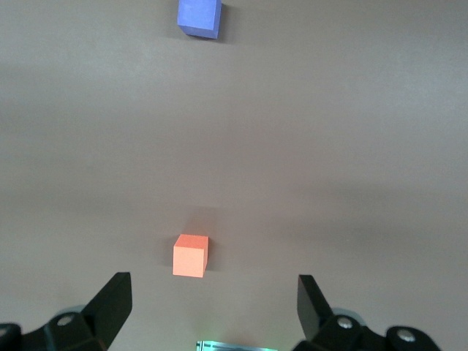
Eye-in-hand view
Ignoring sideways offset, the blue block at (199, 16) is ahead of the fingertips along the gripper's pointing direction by 32.0 centimeters.
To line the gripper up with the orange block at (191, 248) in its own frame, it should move 7.3 centimeters left and 12.4 centimeters down.
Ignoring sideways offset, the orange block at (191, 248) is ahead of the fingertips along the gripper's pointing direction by 37.7 centimeters.
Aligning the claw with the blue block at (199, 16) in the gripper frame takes 4.5 centimeters left and 28.1 centimeters up.
